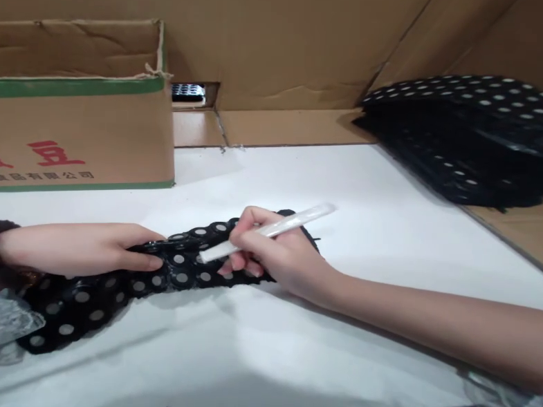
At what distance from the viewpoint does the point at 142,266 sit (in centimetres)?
15.2

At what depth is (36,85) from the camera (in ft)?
0.395

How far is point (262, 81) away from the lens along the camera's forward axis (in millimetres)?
459

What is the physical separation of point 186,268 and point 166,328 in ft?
0.211

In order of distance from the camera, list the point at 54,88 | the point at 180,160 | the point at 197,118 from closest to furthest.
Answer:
the point at 54,88 → the point at 180,160 → the point at 197,118

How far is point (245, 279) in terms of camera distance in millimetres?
207

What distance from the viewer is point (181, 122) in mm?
421

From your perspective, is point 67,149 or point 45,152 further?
point 67,149

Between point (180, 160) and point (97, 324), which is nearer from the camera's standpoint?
point (97, 324)

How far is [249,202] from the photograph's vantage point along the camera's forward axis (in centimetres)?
29.5

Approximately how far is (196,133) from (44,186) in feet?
0.930

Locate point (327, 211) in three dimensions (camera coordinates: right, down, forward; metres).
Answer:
(0.039, 0.009, 0.190)

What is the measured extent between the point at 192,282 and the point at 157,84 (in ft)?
0.727

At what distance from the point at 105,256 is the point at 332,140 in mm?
458

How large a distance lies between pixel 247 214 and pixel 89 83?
0.625 ft

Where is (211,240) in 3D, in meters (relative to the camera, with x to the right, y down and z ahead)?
(-0.056, 0.047, 0.200)

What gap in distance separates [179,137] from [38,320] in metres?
0.389

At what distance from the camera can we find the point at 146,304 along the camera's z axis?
165mm

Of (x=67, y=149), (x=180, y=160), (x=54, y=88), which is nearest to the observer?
(x=54, y=88)

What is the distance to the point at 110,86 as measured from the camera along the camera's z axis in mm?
141

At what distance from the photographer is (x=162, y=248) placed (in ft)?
0.551

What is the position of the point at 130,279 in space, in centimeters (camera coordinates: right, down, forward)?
(-12.1, 9.1, 16.2)

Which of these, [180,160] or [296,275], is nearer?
[296,275]
